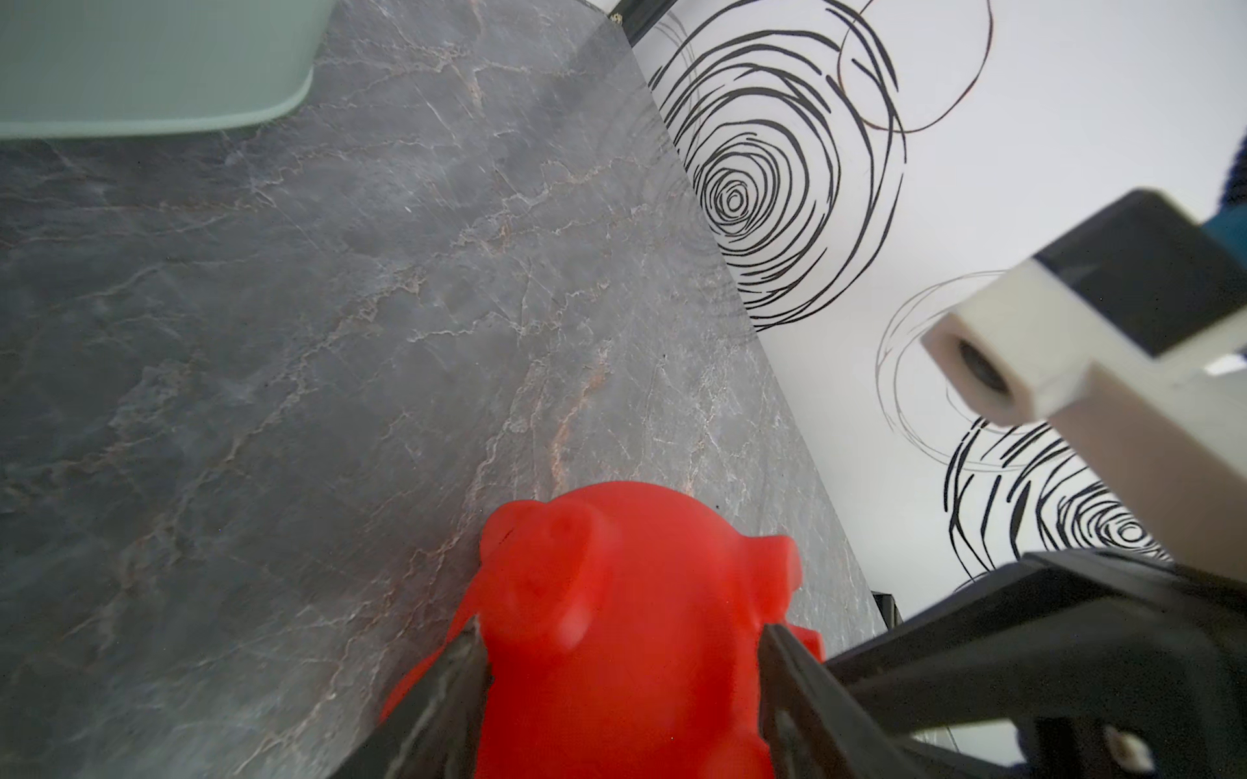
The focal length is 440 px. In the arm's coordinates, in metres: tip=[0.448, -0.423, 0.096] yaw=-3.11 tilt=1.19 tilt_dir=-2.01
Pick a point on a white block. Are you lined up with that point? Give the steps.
White block: pixel (998, 349)
Going straight down, the gripper lands at: (619, 640)
Offset right in the picture: about 0.041 m
Offset up in the picture: about 0.055 m
Picture right, in the arm's axes = (cos(yaw), sin(yaw)) = (cos(-3.11), sin(-3.11)) = (-1.000, -0.032)
Picture up, in the arm's axes = (-sin(yaw), cos(yaw)) = (0.032, -1.000)
Move = offset right * picture right + offset up * picture up = 0.041 * (-1.000, -0.032) + 0.055 * (0.032, -1.000) = (-0.039, -0.056) m
Goal = tip + move = (0.448, -0.423) + (-0.039, -0.056) = (0.409, -0.479) m
Length of the move = sqrt((-0.039)^2 + (-0.056)^2) = 0.068 m
Lined up (within 0.02 m)? 0.068 >= 0.02, so no
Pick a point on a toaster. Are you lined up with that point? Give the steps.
Toaster: pixel (136, 67)
Going straight down, the gripper lands at: (619, 640)
Offset right in the picture: about -0.114 m
Offset up in the picture: about 0.110 m
Picture right, in the arm's axes = (cos(yaw), sin(yaw)) = (cos(-3.11), sin(-3.11)) = (-1.000, -0.032)
Picture up, in the arm's axes = (-sin(yaw), cos(yaw)) = (0.032, -1.000)
Move = offset right * picture right + offset up * picture up = -0.114 * (-1.000, -0.032) + 0.110 * (0.032, -1.000) = (0.118, -0.106) m
Goal = tip + move = (0.448, -0.423) + (0.118, -0.106) = (0.566, -0.529) m
Length of the move = sqrt(0.118^2 + (-0.106)^2) = 0.159 m
Lined up (within 0.02 m)? 0.159 >= 0.02, so no
